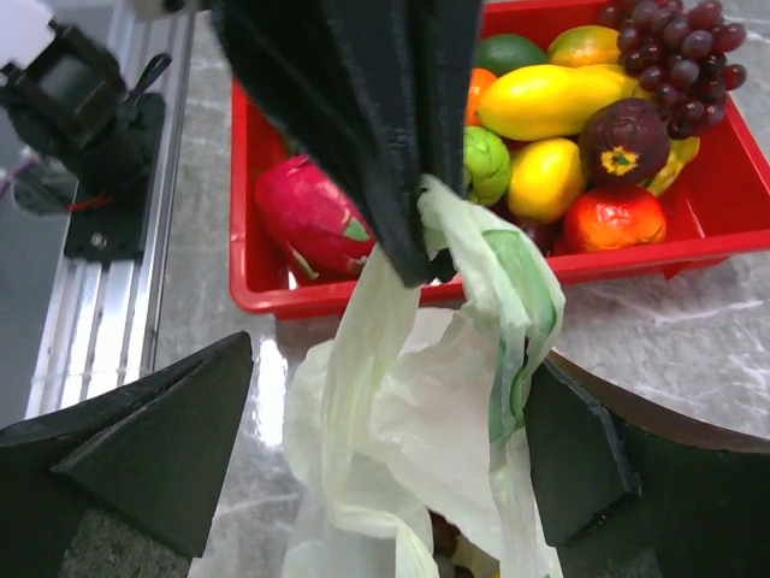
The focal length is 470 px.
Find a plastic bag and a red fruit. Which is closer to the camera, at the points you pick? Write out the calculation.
Plastic bag: pixel (404, 416), depth ≈ 16.6 cm
Red fruit: pixel (321, 234), depth ≈ 35.3 cm
Compare the depths: 16.6 < 35.3
Closer: plastic bag
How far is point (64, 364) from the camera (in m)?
0.397
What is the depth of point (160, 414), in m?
0.094
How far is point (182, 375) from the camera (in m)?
0.107
